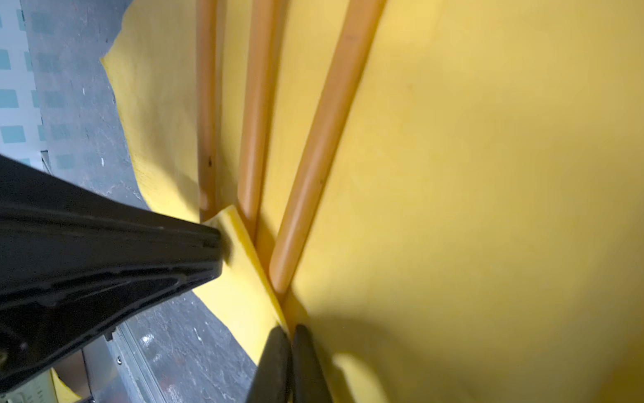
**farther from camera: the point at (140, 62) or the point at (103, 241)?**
The point at (140, 62).

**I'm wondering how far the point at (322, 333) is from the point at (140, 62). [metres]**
0.147 metres.

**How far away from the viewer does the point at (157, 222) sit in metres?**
0.083 metres.

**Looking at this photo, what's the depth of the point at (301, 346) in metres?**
0.083 metres.

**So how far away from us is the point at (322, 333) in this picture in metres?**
0.090 metres.

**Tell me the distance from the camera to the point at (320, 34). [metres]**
0.067 metres.

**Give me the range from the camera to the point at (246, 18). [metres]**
0.081 metres.

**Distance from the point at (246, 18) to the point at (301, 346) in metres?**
0.094 metres.

